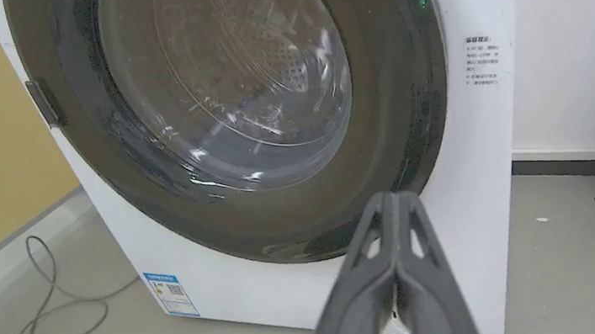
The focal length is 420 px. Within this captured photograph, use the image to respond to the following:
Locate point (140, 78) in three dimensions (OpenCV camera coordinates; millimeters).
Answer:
(-192, -110, 569)

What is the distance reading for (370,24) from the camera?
13.91 inches

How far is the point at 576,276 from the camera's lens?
662 mm

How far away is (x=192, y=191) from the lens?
0.580 m

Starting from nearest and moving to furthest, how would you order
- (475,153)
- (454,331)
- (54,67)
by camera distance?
(454,331)
(475,153)
(54,67)

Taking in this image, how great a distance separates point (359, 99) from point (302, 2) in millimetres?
117

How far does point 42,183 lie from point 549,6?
1310 millimetres

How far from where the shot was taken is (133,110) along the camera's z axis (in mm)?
577

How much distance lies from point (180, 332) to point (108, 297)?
0.246m

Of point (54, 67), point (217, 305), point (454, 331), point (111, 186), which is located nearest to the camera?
point (454, 331)

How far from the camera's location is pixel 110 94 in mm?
562

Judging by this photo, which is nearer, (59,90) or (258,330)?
(59,90)

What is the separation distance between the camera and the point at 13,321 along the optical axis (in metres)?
1.011

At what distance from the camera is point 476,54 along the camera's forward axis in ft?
1.176

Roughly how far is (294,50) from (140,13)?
182mm

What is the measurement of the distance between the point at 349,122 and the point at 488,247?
23.4 centimetres

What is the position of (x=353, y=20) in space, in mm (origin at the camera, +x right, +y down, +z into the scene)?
(49, -128, 363)

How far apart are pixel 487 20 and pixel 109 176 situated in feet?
1.661

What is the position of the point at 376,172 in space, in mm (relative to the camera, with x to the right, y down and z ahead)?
(82, 6, 428)

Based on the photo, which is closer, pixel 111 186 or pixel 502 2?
pixel 502 2

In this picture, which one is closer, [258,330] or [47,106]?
[47,106]

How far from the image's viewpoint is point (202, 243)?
60.4 centimetres

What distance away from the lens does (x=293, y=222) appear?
1.690 ft
